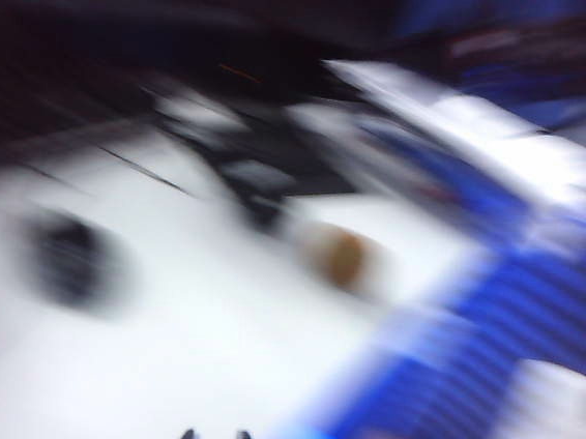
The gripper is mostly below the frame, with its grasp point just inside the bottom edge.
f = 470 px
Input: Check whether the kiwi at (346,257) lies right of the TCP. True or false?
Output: true
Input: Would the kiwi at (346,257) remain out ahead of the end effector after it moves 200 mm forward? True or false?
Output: true
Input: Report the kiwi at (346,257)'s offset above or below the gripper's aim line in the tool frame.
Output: down 150 mm
